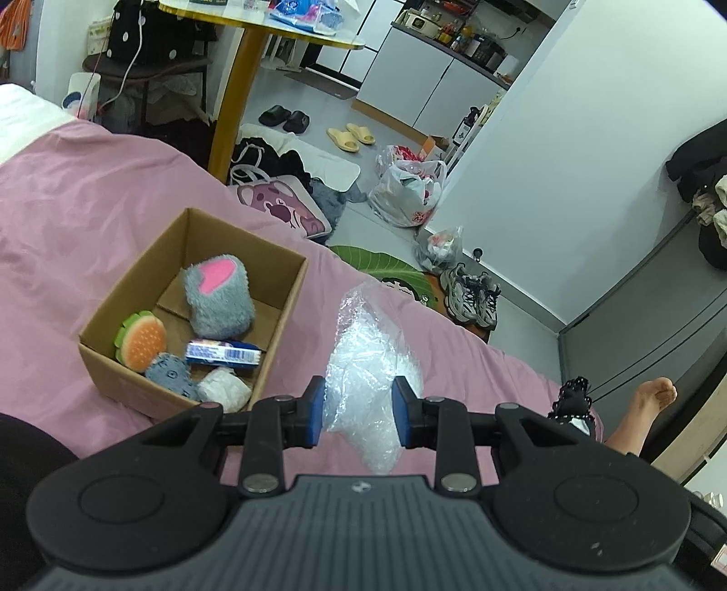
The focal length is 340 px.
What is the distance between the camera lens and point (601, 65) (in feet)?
2.356

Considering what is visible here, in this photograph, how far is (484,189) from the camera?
1.248 metres

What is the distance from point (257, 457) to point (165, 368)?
0.848 ft

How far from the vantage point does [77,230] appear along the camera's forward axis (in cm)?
32.8

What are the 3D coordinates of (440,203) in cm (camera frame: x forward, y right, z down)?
(134.8, 33.8, -42.0)

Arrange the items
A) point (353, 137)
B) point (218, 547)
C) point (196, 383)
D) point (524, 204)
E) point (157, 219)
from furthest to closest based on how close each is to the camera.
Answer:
point (353, 137) > point (524, 204) > point (157, 219) > point (196, 383) > point (218, 547)

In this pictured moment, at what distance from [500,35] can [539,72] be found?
1.610 m

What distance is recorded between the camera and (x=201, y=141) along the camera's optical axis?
101.5 centimetres

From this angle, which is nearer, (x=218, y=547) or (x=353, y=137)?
(x=218, y=547)

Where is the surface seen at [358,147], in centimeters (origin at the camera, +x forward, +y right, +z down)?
(170.7, -0.8, -85.6)

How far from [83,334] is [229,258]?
16.8cm

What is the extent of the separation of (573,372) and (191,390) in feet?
5.076

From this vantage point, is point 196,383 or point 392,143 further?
point 392,143

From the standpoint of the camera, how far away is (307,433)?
9.9 cm

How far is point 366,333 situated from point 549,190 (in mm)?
1317

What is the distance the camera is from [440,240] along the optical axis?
4.265 ft

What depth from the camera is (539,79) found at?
2.865ft

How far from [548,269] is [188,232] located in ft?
4.778

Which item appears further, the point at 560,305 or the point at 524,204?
the point at 560,305

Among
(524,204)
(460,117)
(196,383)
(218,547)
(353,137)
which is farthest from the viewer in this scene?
(460,117)

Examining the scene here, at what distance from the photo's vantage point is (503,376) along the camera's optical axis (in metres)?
0.481

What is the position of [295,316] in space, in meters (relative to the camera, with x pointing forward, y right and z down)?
(0.408, -0.079, 0.015)

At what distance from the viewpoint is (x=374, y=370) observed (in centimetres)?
15.3
